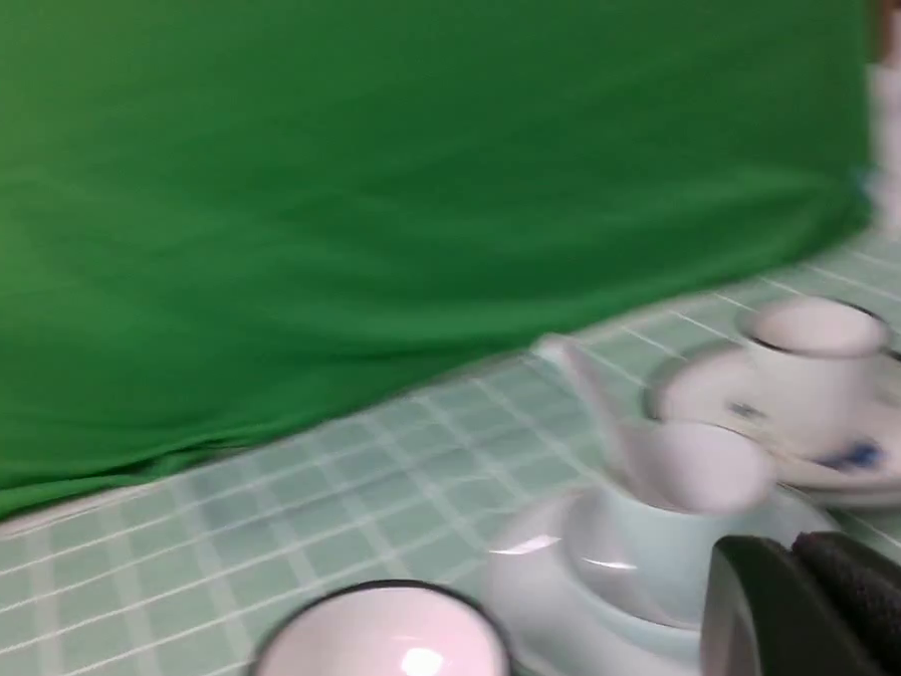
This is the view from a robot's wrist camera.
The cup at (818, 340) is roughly 6.9 centimeters across.
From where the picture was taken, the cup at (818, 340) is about 54.5 centimeters away.
